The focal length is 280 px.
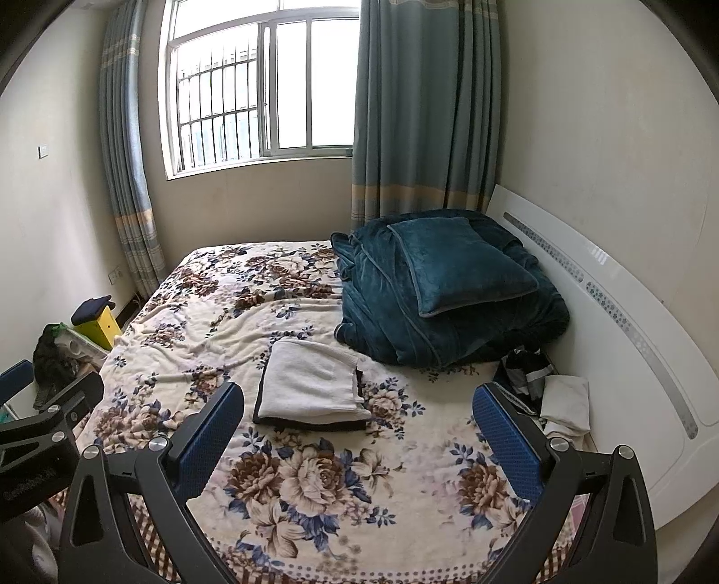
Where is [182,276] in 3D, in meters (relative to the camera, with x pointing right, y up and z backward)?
(-0.925, 0.145, -1.229)

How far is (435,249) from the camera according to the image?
93.7cm

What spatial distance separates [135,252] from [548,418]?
2490mm

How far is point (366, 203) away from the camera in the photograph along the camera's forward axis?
4.912 ft

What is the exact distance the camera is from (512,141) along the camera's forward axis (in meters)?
1.147

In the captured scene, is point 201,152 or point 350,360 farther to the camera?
point 201,152

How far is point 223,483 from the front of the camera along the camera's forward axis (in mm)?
495

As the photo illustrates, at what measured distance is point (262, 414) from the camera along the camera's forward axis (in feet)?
2.077

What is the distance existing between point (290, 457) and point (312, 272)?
83.7 centimetres

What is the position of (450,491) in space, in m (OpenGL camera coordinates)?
(0.221, -0.446, -0.516)

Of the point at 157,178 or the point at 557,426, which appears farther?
the point at 157,178

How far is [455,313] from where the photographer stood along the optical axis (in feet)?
2.520

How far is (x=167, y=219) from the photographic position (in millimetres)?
1560

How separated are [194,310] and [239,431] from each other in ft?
2.044

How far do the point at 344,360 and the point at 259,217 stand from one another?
4.103 ft

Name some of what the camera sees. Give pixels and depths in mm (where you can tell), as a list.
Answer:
- crumpled dark striped garment (526, 371): 748 mm
- matching pillow (459, 265): 802 mm
- white headboard (629, 324)
- teal blanket (405, 324): 807 mm

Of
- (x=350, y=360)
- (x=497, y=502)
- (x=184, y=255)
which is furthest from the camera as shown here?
(x=184, y=255)

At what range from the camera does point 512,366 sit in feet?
2.538
